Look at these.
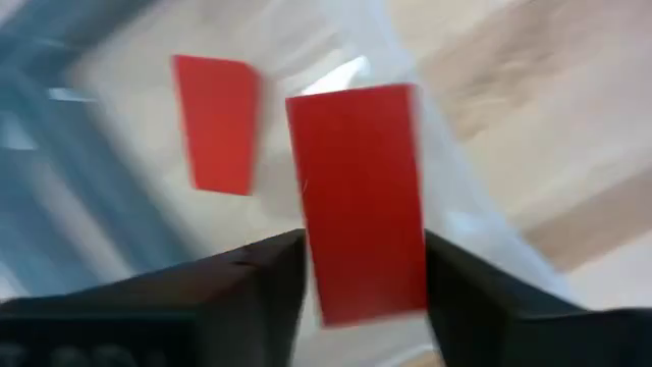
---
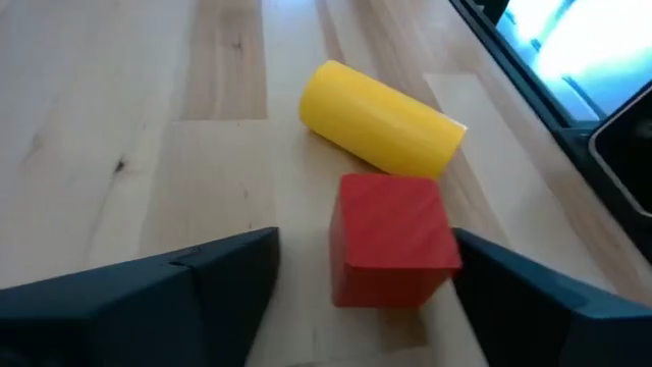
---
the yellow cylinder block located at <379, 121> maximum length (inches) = 2.4
